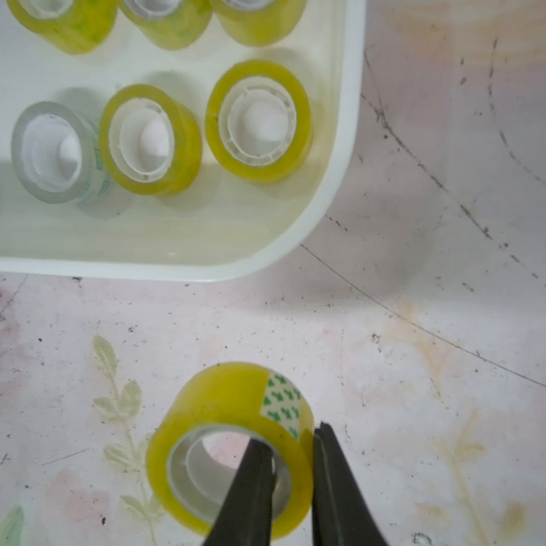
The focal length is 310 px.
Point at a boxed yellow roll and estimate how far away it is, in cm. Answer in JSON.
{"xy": [258, 21], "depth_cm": 13.6}
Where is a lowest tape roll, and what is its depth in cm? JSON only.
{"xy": [236, 396], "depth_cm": 7.5}
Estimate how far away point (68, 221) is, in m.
0.178
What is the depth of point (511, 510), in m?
0.162
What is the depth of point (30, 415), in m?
0.204
